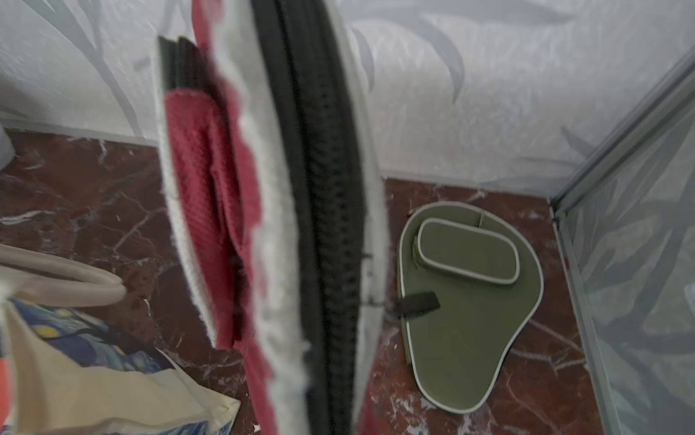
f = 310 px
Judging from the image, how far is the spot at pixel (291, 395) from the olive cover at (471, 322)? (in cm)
Approx. 42.1 cm

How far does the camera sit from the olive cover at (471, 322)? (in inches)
Approx. 17.0 in

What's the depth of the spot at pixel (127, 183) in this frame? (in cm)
Approx. 52.5 cm

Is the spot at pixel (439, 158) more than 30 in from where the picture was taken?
Nope

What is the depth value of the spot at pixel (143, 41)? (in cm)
Approx. 46.5 cm

